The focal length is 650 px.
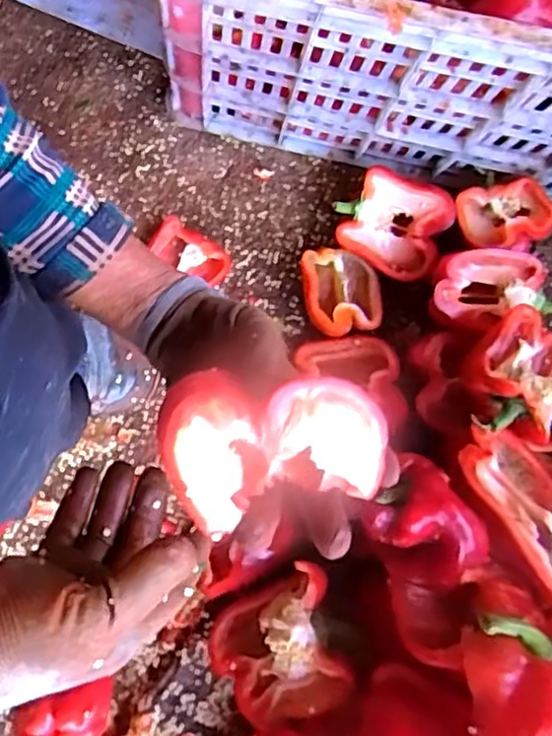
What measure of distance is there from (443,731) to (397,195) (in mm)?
412

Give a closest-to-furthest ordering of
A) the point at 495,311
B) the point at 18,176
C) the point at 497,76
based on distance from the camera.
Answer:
1. the point at 18,176
2. the point at 497,76
3. the point at 495,311

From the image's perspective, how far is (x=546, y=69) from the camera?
42.8 cm

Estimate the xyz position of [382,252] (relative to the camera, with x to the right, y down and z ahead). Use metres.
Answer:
(0.102, -0.117, 0.646)

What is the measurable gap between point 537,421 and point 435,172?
0.261 m

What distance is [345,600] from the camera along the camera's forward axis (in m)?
0.640

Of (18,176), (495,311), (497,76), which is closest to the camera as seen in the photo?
(18,176)

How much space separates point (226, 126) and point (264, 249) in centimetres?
13.7

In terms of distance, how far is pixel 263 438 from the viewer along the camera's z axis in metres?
0.343

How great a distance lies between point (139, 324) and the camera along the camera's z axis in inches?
16.42

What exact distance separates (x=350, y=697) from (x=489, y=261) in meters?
0.371

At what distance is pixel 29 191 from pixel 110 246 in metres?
0.062

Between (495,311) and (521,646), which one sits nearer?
(521,646)

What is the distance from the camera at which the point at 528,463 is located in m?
0.594

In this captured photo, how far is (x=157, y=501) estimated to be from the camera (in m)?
0.402

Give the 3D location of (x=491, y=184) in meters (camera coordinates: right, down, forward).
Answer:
(0.208, -0.183, 0.644)

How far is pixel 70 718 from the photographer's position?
21.95 inches

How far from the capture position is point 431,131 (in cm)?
57.7

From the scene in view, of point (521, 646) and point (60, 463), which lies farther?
point (60, 463)

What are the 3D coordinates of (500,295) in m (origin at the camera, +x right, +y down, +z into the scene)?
(0.200, -0.073, 0.626)

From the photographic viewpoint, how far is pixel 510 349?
0.593m

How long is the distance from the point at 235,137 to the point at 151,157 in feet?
0.305
